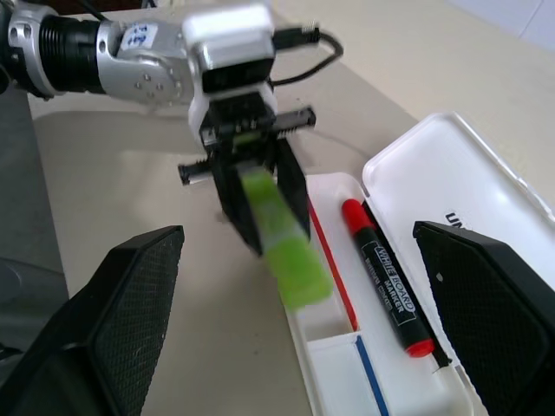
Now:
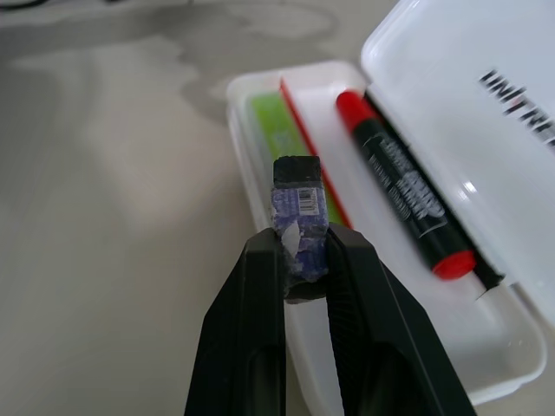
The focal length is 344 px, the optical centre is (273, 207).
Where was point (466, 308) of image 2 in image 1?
[425, 379]
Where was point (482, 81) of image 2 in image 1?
[446, 217]
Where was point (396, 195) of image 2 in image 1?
[384, 291]
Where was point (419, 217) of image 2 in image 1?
[398, 311]
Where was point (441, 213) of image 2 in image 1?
[413, 310]
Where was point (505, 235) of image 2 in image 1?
hidden
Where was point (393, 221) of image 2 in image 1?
[379, 308]
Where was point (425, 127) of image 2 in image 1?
[406, 238]
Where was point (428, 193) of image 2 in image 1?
[405, 294]
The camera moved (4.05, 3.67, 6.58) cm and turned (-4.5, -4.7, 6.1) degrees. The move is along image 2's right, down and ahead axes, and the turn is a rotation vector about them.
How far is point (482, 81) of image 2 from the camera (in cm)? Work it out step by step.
Match in image 1: (446, 217)
Lens distortion: small
Corrected for the turn = (446, 217) rotated by (4.5, 4.7, -6.1) degrees = (482, 169)
Shift in y = 169 - 81 = 88 px
Pixels from centre = 169 - 207 = -38 px
Depth = (focal length * move down - pixels from centre * move ahead) / shift = (344 * 3.67 - (-38) * 6.58) / 88 = (1262.48 - (-250.04)) / 88 = 1512.52 / 88 = 17.2 cm
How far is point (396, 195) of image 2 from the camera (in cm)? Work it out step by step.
Match in image 1: (384, 291)
Lens distortion: small
Corrected for the turn = (384, 291) rotated by (4.5, 4.7, -6.1) degrees = (421, 251)
Shift in y = 251 - 195 = 56 px
Pixels from centre = 251 - 207 = 44 px
Depth = (focal length * move down - pixels from centre * move ahead) / shift = (344 * 3.67 - 44 * 6.58) / 56 = (1262.48 - 289.52) / 56 = 972.96 / 56 = 17.4 cm
